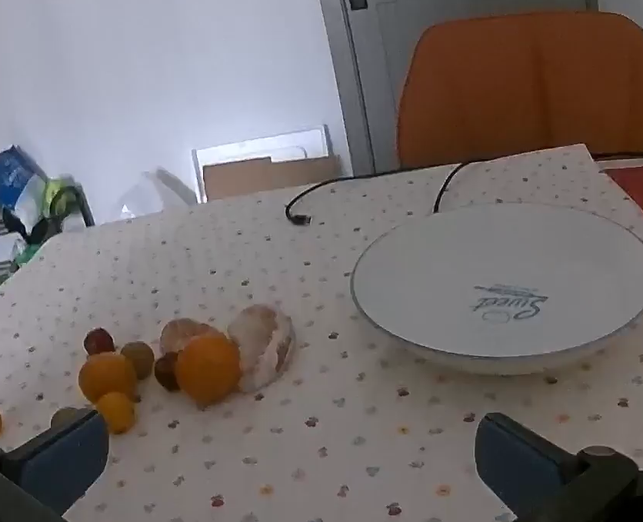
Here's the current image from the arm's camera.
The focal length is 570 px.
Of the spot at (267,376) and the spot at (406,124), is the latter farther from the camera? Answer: yes
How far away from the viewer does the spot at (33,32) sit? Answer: Approximately 1697mm.
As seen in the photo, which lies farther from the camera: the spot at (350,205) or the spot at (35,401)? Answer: Looks like the spot at (350,205).
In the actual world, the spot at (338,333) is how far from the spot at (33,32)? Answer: 1850mm or so.
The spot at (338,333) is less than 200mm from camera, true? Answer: no
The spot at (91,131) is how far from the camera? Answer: I'd say 1850mm.
